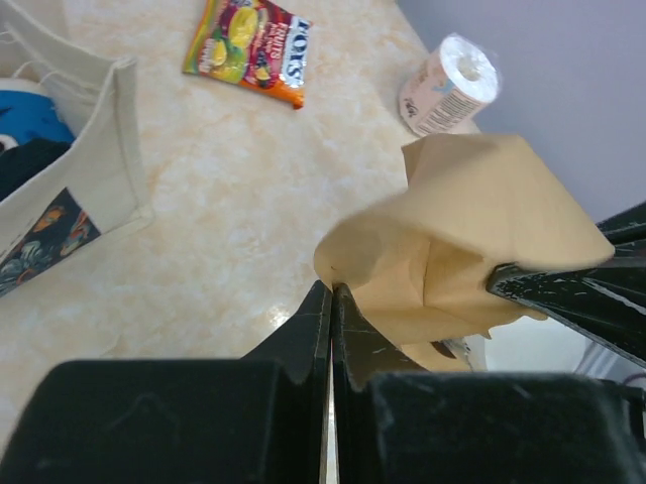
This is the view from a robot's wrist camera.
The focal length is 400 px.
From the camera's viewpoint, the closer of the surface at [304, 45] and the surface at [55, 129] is the surface at [55, 129].
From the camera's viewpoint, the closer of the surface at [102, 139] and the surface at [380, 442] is the surface at [380, 442].
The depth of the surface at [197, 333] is 0.408 m.
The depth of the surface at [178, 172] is 0.452 m.
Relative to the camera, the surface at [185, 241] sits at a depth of 0.432 m.
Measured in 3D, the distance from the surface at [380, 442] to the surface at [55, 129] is 0.378 m.
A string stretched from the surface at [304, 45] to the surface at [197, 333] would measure 0.383 m.
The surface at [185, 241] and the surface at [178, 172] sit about 0.083 m from each other.
